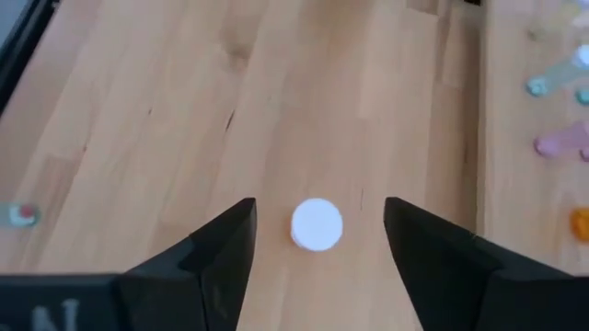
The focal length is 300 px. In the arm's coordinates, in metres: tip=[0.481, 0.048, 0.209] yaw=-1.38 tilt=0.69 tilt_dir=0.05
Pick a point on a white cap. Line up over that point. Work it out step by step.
White cap: pixel (316, 223)
Where the gripper would land: (280, 245)
Error right in the image ≈ 0.025 m
Error up in the image ≈ 0.014 m
Image right, in the arm's axes = (cos(yaw), sin(yaw)) = (cos(-1.38), sin(-1.38)) = (0.190, -0.982)
Image up, in the arm's axes = (-sin(yaw), cos(yaw)) = (0.982, 0.190)
Move = error right × image right + error up × image up = 0.025 × (0.190, -0.982) + 0.014 × (0.982, 0.190) = (0.018, -0.022) m
Target = tip + move = (0.481, 0.048) + (0.018, -0.022) = (0.499, 0.026) m
Distance to move = √(0.018² + (-0.022)²) = 0.028 m
Lined up to begin with (within 0.02 m)? 0.028 ≥ 0.02, so no
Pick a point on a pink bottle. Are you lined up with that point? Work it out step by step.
Pink bottle: pixel (569, 138)
Where the gripper would land: (280, 245)
Error right in the image ≈ 0.283 m
Error up in the image ≈ 0.102 m
Image right, in the arm's axes = (cos(yaw), sin(yaw)) = (cos(-1.38), sin(-1.38)) = (0.190, -0.982)
Image up, in the arm's axes = (-sin(yaw), cos(yaw)) = (0.982, 0.190)
Move = error right × image right + error up × image up = 0.283 × (0.190, -0.982) + 0.102 × (0.982, 0.190) = (0.154, -0.259) m
Target = tip + move = (0.481, 0.048) + (0.154, -0.259) = (0.635, -0.211) m
Distance to move = √(0.154² + (-0.259)²) = 0.301 m
Lined up (within 0.02 m)? 0.301 ≥ 0.02, so no
